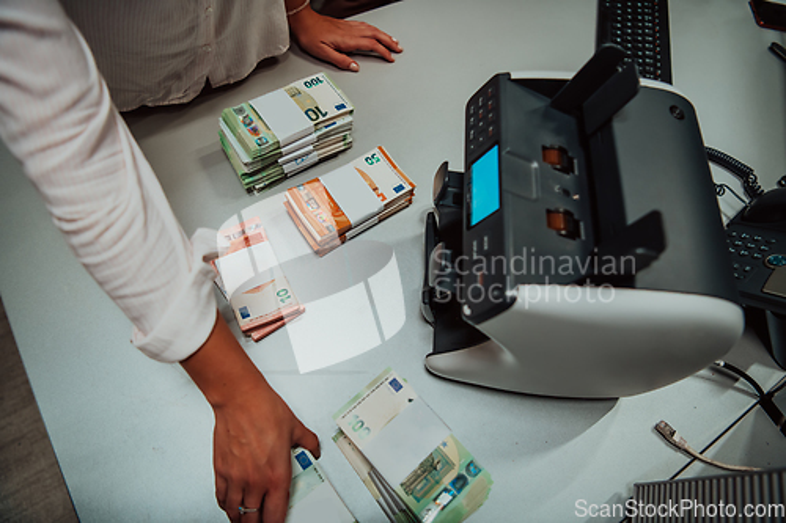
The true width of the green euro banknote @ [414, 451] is 7.5 centimeters.
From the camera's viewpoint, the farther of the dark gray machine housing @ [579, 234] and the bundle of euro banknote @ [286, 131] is the bundle of euro banknote.
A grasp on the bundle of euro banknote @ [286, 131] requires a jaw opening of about 8.8 centimeters.
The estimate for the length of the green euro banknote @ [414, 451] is 13.4 centimeters.
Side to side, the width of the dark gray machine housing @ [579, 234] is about 25.0 centimeters.
